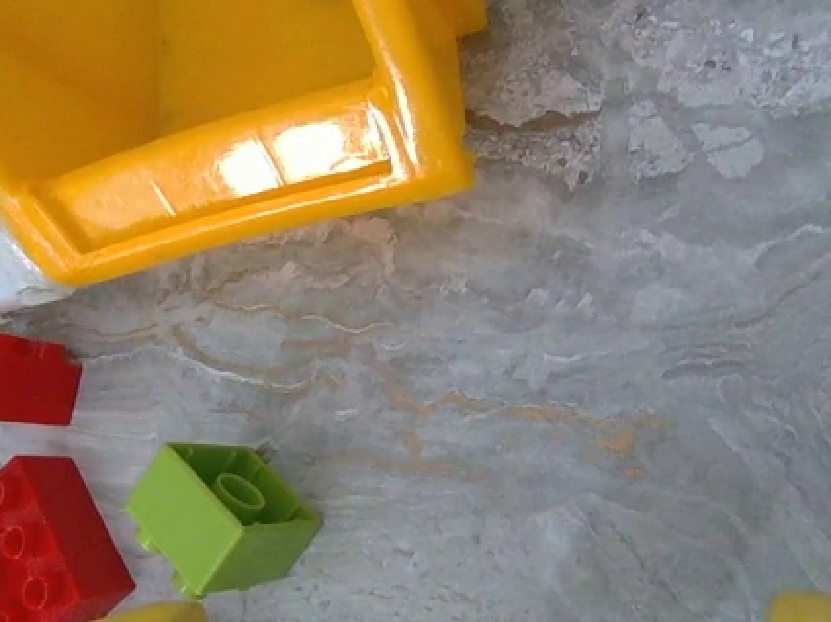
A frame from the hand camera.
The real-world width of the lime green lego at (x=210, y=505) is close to 42 millimetres.
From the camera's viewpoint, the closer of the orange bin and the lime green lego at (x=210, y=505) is the lime green lego.
